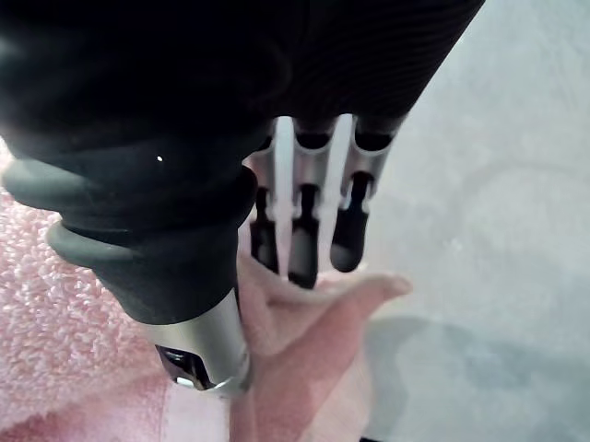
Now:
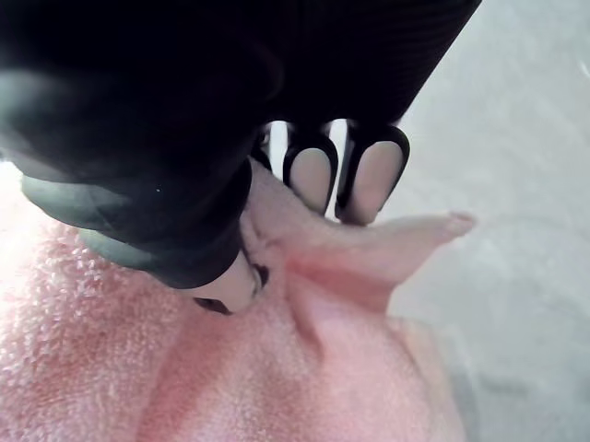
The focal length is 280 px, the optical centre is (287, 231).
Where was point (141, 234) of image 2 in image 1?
on the gripper
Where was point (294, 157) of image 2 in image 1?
moved
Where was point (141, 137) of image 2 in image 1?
on the gripper
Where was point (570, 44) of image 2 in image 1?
out of view
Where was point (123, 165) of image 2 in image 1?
on the gripper
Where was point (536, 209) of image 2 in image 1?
out of view
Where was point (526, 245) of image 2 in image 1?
out of view
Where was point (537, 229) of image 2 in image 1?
out of view
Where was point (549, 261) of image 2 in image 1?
out of view
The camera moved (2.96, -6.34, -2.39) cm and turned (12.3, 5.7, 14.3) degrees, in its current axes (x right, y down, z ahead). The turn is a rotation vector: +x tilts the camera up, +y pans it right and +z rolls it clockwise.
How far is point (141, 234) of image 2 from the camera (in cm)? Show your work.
Same point in image 1: it moves with the camera, so can't triangulate
Depth ≈ 6.4 cm
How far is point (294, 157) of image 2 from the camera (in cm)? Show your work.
Same point in image 1: it moved, so can't triangulate
Depth ≈ 9.2 cm
